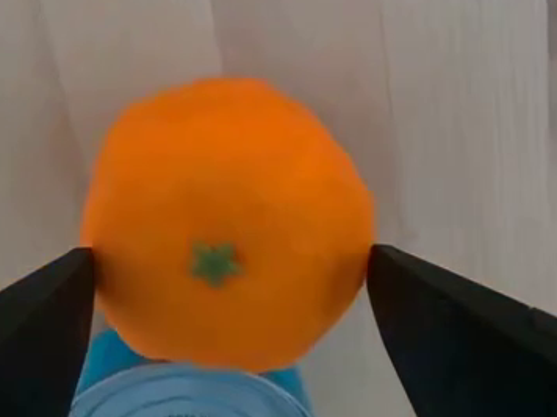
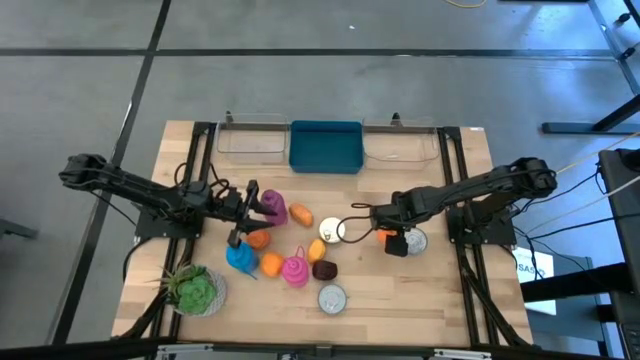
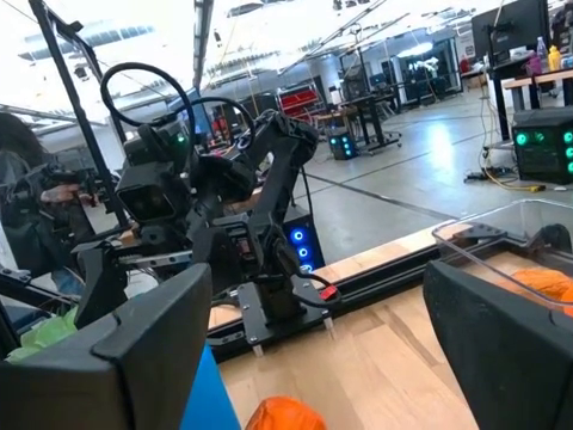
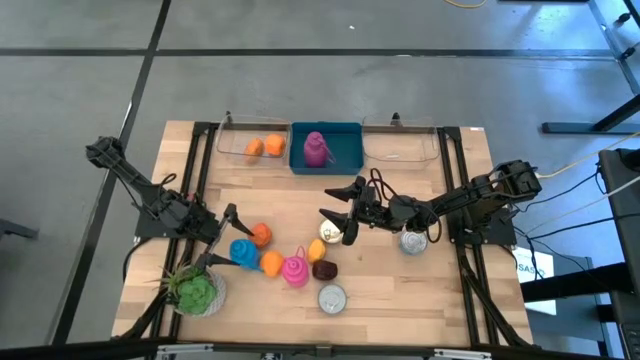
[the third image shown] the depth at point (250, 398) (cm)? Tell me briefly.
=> About 46.0 centimeters.
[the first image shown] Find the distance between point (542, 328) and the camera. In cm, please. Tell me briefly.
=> It's 7.6 centimeters away.
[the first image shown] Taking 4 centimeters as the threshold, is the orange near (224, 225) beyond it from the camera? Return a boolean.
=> True
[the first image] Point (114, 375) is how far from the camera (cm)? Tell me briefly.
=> Around 13.3 centimeters.
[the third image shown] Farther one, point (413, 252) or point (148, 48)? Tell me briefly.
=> I'd go with point (148, 48).
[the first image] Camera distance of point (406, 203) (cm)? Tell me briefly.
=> Estimated at 16.4 centimeters.
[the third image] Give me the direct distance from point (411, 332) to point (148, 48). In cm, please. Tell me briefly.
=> I'd say 476.0 centimeters.
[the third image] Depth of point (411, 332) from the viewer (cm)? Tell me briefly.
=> It's roughly 48.8 centimeters from the lens.
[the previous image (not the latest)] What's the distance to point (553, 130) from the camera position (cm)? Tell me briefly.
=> Depth: 292.1 centimeters.
